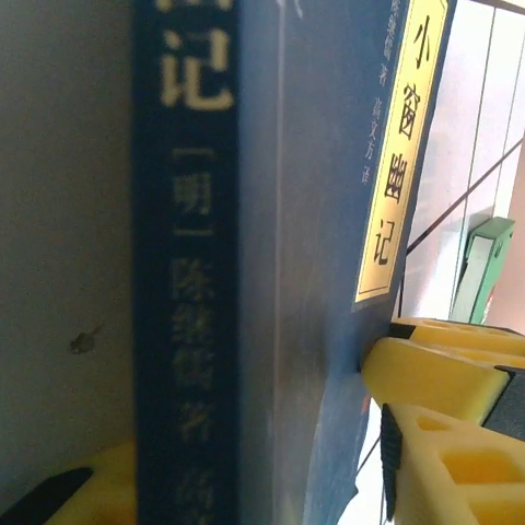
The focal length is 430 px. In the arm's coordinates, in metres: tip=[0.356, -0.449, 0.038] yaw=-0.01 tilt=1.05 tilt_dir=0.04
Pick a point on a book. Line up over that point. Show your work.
Book: pixel (490, 240)
Where the gripper would land: (240, 387)
Error right in the image: about 0.225 m
Error up in the image: about -0.032 m (as if seen from straight overhead; perspective puts the point's pixel above the landing spot)
Image right, in the arm's axes = (cos(yaw), sin(yaw)) = (cos(-0.01), sin(-0.01)) = (1.000, -0.010)
Image up, in the arm's axes = (-sin(yaw), cos(yaw)) = (0.010, 1.000)
Move = error right * image right + error up * image up = 0.225 * (1.000, -0.010) + (-0.032) * (0.010, 1.000) = (0.225, -0.034) m
Target = tip + move = (0.356, -0.449) + (0.225, -0.034) = (0.581, -0.483) m
Distance to move = sqrt(0.225^2 + (-0.034)^2) = 0.228 m
Lined up already (within 0.02 m)? 0.228 >= 0.02, so no
